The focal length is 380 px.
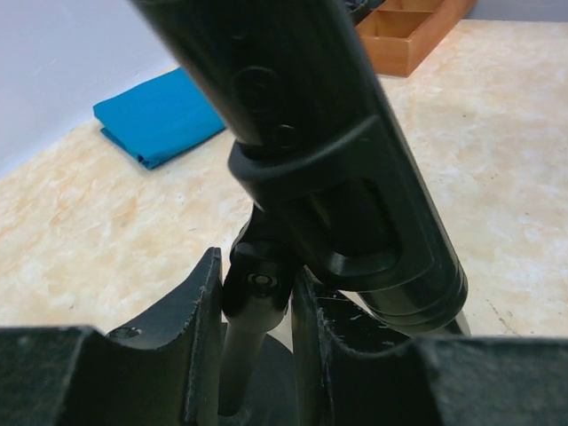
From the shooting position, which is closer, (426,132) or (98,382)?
(98,382)

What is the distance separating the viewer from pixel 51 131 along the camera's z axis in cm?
58.7

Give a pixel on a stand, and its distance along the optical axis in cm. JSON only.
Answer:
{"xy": [236, 365], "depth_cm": 13.7}

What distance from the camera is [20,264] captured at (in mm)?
382

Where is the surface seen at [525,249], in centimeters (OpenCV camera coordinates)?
(18.3, 2.8, 30.1)

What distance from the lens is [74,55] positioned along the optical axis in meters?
0.58

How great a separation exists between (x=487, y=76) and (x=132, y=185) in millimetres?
446

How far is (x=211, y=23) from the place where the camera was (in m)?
0.07

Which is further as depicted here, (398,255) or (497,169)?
(497,169)

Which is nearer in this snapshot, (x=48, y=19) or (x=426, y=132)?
(x=426, y=132)

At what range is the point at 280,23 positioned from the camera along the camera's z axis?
65 millimetres

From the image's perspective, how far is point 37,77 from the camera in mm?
548

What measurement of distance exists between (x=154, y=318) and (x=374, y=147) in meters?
0.06

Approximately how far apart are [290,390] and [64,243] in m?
0.29

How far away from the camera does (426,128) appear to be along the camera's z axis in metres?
0.43

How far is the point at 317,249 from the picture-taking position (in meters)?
0.10

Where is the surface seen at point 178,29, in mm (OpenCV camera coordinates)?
(-19, -33, 67)

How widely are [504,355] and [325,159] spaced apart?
0.167 feet
